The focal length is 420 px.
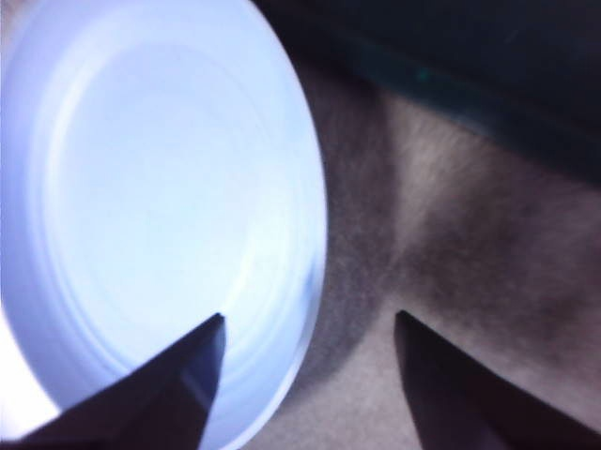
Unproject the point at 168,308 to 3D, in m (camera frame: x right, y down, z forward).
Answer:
(-0.059, 0.036, 0.180)

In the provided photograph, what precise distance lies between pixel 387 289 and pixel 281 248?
1.53 inches

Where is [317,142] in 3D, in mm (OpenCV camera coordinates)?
(3, -29, 151)

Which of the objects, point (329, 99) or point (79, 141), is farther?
point (79, 141)

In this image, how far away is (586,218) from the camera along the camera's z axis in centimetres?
11.2

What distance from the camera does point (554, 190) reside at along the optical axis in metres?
0.116

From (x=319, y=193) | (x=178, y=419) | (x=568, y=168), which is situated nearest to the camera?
(x=178, y=419)

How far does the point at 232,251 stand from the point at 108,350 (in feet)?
0.294

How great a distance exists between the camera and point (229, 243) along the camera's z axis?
161mm

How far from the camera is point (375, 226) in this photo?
142 millimetres

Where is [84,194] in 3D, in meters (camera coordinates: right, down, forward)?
(-0.108, -0.014, 0.205)

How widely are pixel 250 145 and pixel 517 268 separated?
0.094 metres

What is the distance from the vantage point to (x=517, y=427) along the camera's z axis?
67 millimetres

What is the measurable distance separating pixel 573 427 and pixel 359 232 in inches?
3.43

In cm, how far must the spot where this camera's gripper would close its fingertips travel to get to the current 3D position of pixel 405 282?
3.6

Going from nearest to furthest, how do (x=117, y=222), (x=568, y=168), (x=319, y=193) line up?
(x=568, y=168) < (x=319, y=193) < (x=117, y=222)

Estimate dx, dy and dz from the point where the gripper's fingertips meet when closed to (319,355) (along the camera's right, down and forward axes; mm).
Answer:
(3, 19, 33)

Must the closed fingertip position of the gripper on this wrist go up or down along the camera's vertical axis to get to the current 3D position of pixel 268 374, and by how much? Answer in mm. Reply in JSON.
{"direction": "down", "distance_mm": 23}

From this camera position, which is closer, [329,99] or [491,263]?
[491,263]

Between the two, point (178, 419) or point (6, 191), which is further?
point (6, 191)

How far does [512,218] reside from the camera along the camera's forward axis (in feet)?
0.398

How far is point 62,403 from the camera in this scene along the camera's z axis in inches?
7.32

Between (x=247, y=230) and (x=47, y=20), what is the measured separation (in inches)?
5.43

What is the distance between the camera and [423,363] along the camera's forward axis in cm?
9.5

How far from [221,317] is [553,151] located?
0.100 m

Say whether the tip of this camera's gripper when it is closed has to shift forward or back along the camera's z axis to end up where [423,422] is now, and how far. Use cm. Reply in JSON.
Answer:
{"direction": "back", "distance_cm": 2.6}

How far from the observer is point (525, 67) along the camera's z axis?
11.5 cm
